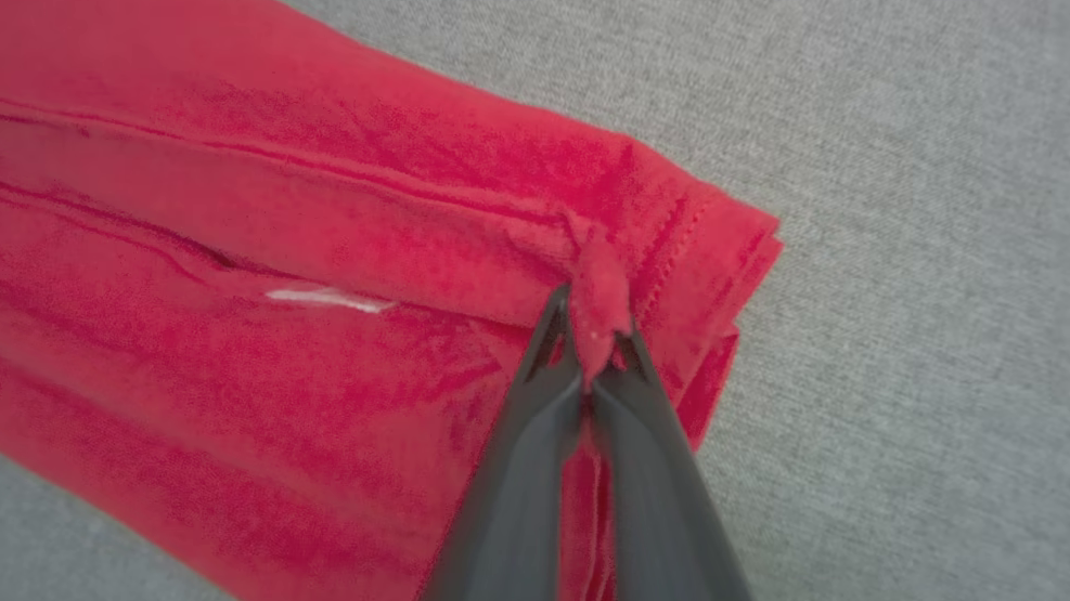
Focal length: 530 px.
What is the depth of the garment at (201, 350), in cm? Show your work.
Actual size ≈ 13.0 cm
Edges: (126, 523), (339, 34)
Size in the image = √((339 − 126)² + (523 − 34)²) = 533 px
Depth = focal length × actual size / size in the image = 530 × 13.0 / 533 = 12.9 cm
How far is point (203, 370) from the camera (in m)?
0.127
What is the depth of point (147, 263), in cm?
13.1
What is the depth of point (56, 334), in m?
0.129
